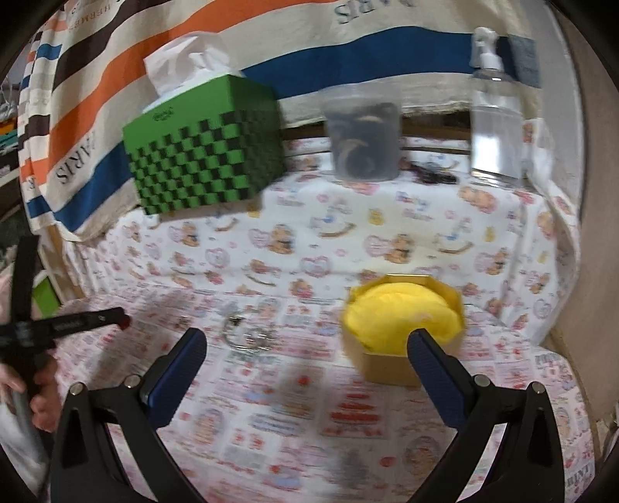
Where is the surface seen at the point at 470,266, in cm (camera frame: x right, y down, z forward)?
(18.2, 0.6, 22.0)

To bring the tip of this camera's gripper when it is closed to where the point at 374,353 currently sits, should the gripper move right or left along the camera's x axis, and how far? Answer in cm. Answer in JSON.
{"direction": "right", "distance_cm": 5.0}

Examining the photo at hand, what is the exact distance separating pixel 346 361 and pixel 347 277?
3.92 inches

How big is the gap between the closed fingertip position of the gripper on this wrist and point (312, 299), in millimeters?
166

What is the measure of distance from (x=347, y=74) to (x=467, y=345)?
356 millimetres

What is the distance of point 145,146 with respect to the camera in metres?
0.208

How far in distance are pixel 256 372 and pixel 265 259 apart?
132 millimetres

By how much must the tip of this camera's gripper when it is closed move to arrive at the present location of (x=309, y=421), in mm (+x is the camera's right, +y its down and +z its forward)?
(0, 92, 29)

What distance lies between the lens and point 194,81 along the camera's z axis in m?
0.197

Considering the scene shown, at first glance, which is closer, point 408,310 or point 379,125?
point 379,125

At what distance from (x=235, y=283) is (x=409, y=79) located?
0.356m

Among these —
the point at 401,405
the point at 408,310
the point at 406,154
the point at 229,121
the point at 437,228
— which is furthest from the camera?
the point at 406,154

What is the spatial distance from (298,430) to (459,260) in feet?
0.752

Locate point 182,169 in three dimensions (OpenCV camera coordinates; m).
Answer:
(-0.136, -0.100, 0.219)

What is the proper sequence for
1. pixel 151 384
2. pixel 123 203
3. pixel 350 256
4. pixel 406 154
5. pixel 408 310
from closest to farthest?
pixel 151 384 < pixel 408 310 < pixel 350 256 < pixel 406 154 < pixel 123 203

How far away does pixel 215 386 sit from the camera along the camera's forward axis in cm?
19.4

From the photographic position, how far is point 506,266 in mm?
212

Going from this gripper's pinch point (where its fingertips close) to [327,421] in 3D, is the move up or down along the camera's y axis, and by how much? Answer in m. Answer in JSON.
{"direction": "down", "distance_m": 0.091}

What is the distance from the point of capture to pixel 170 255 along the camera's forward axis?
31.7 centimetres

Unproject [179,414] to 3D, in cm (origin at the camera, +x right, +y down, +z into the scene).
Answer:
(-11.9, 14.2, 16.1)

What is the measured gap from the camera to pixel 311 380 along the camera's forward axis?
7.66 inches

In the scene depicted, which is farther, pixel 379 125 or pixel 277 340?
pixel 277 340

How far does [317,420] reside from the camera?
15.9 cm

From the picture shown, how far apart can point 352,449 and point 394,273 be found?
0.188 meters

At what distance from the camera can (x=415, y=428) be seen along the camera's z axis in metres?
0.136

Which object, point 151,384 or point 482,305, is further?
point 482,305

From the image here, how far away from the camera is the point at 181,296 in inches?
12.93
